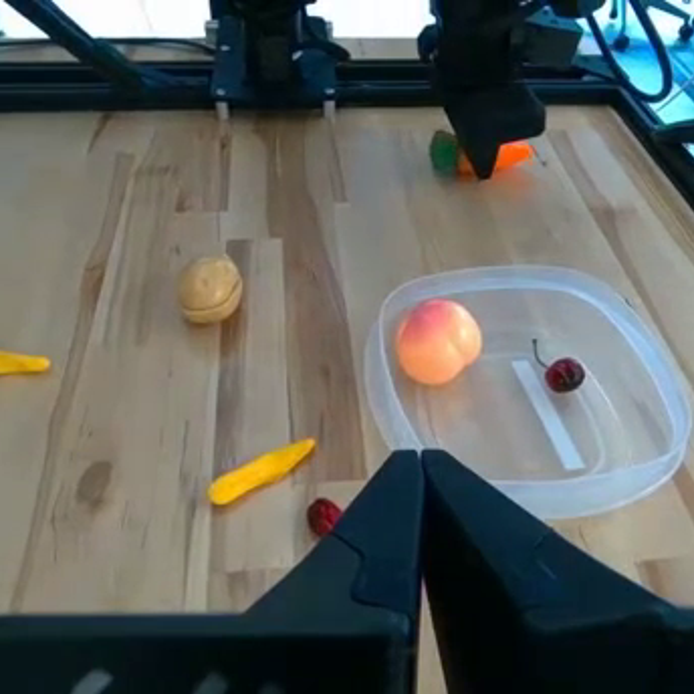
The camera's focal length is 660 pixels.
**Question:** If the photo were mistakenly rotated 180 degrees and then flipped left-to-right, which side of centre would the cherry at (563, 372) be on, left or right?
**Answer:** right

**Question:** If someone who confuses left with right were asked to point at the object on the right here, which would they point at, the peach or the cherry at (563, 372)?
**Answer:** the peach

